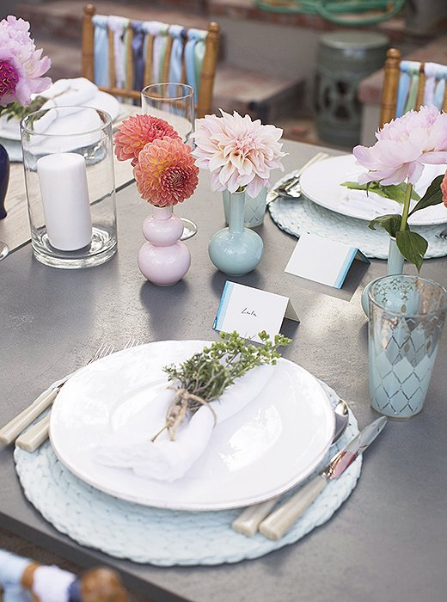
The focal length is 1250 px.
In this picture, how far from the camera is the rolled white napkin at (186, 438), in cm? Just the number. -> 114.4
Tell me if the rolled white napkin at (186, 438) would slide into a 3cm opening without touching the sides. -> no
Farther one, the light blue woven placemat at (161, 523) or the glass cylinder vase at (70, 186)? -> glass cylinder vase
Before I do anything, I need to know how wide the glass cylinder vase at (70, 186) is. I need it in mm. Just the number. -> 107
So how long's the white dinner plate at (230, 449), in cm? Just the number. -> 26.4
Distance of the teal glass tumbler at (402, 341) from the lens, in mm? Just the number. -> 1229
